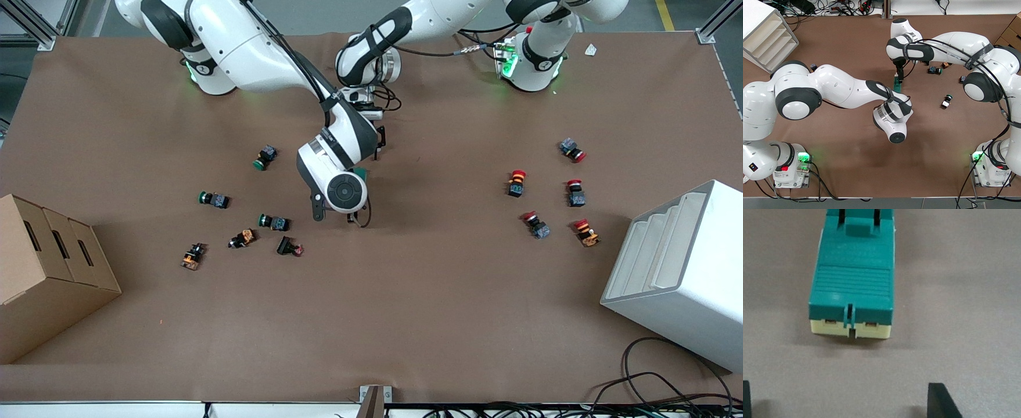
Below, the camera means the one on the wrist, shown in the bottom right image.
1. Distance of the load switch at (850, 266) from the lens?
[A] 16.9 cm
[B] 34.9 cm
[A] 16.9 cm
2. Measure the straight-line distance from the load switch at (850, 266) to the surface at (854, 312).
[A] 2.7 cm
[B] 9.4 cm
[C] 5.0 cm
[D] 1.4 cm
[A] 2.7 cm
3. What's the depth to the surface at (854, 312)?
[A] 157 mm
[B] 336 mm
[A] 157 mm
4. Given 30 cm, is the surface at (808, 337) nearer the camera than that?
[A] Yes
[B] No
[A] Yes
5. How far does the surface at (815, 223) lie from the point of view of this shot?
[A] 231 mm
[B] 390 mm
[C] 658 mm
[A] 231 mm
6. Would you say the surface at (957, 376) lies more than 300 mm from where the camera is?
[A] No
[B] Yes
[A] No
